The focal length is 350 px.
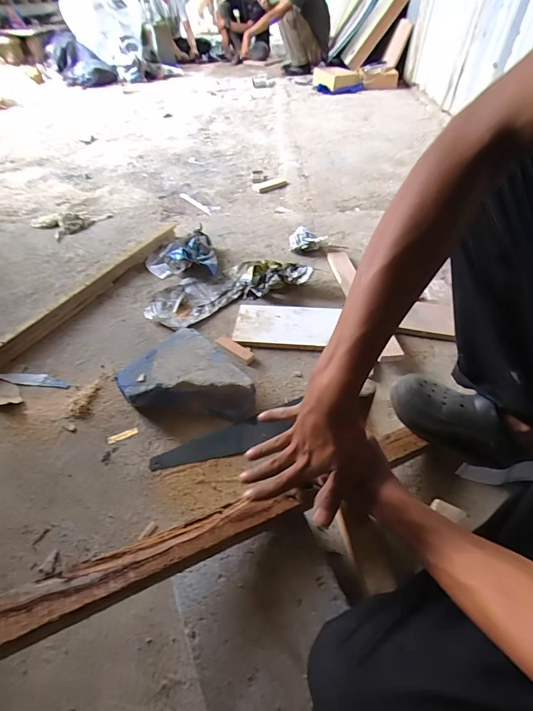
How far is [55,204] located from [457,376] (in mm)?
1569

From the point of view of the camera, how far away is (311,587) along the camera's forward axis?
458 millimetres

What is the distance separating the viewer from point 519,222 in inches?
17.02

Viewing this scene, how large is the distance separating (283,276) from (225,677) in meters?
0.811

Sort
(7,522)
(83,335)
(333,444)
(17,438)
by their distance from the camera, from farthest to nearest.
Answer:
(83,335)
(17,438)
(7,522)
(333,444)

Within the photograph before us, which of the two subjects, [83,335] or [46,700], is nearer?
[46,700]

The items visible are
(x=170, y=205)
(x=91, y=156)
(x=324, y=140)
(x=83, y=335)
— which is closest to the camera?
(x=83, y=335)

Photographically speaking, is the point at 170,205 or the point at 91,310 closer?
the point at 91,310

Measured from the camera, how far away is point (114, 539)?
0.571 meters

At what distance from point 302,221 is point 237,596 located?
115.3cm

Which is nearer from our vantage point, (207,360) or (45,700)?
(45,700)

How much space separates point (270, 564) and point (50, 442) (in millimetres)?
488

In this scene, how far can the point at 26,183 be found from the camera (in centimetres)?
160.0

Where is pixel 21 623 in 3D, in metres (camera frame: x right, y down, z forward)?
(-0.243, 0.266, 0.351)

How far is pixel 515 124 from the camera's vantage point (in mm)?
248

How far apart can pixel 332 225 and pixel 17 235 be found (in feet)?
3.618

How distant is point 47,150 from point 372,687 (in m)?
2.434

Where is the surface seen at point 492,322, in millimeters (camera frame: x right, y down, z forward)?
(336, -49, 527)

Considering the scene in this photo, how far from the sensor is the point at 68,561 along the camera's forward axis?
552 mm

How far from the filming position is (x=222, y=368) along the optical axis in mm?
713

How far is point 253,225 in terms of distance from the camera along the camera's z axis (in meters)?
1.250

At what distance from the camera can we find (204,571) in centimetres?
47.4

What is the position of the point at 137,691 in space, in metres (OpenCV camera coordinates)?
(-0.163, 0.426, 0.449)
